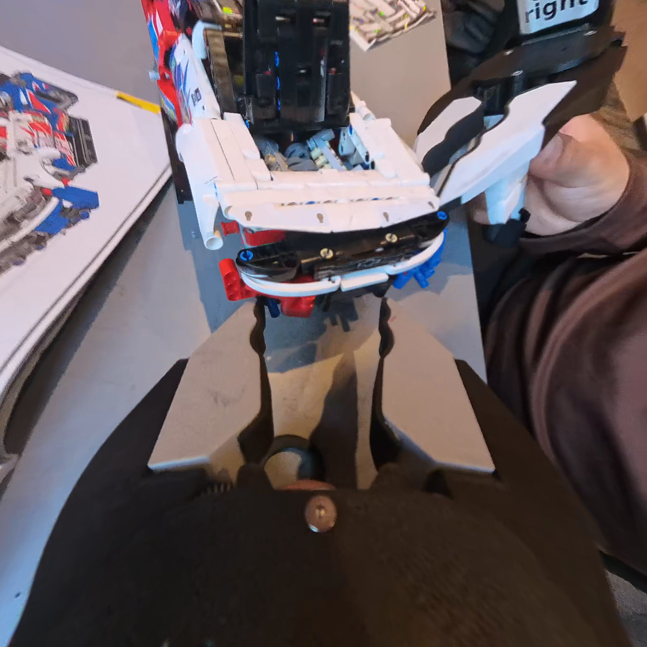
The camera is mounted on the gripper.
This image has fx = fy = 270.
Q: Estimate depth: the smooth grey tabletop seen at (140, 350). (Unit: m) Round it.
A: The smooth grey tabletop seen at (140, 350) sits about 0.16 m away.
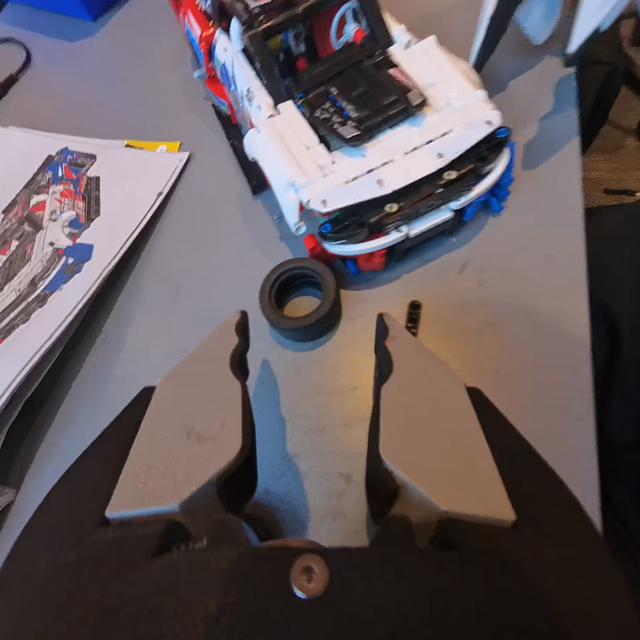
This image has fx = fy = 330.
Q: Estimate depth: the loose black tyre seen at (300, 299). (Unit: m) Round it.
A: The loose black tyre seen at (300, 299) sits about 0.20 m away.
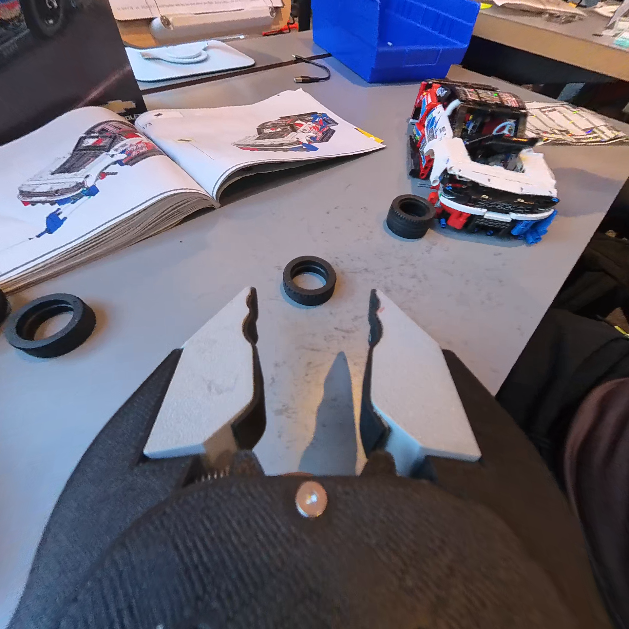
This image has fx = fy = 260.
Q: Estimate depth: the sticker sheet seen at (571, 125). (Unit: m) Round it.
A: The sticker sheet seen at (571, 125) sits about 0.45 m away.
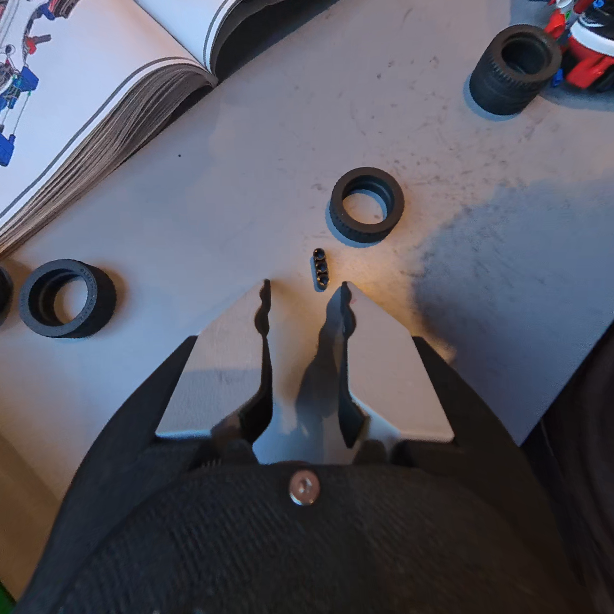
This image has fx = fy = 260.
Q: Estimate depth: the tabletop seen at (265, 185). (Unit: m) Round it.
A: The tabletop seen at (265, 185) sits about 0.16 m away.
